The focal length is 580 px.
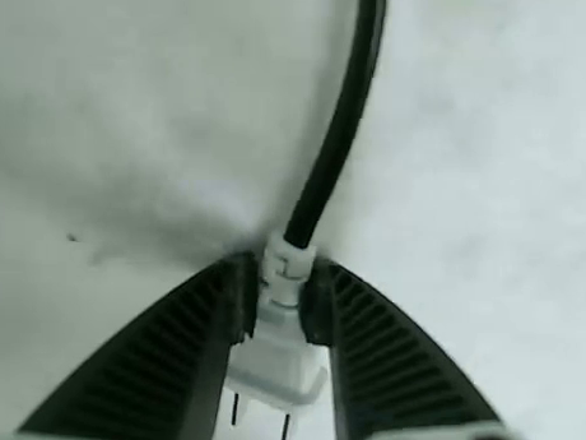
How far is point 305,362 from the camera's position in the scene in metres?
0.139

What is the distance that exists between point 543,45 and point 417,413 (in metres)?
0.063

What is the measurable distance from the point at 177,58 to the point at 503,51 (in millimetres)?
56

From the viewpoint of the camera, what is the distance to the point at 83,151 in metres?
0.116

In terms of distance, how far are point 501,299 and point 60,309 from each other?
109 mm

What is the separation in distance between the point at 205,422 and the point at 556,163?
8.1cm

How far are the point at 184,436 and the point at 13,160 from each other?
0.068 m

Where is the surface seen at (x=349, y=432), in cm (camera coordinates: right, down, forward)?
(0.8, 3.1, 8.6)

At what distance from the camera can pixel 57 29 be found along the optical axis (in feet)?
0.323

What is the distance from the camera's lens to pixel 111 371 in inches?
3.68

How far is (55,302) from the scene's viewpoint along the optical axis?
0.483 feet

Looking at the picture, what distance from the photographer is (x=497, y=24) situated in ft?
0.310

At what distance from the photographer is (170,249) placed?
133 mm

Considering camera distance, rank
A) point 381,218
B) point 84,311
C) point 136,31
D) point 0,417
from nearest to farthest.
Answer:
1. point 136,31
2. point 381,218
3. point 84,311
4. point 0,417

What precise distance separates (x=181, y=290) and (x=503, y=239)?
69mm

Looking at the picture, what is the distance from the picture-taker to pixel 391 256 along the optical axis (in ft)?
0.432

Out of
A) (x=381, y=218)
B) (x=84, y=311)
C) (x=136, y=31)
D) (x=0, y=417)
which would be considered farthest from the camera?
(x=0, y=417)

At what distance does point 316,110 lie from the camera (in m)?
0.108

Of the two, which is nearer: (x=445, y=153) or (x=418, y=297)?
(x=445, y=153)

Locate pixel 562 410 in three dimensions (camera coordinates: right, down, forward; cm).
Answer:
(7.6, 5.4, 16.9)

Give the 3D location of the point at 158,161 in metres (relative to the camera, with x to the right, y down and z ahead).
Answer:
(-0.027, -0.012, 0.117)

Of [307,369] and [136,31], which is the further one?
[307,369]

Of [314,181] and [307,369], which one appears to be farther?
[307,369]
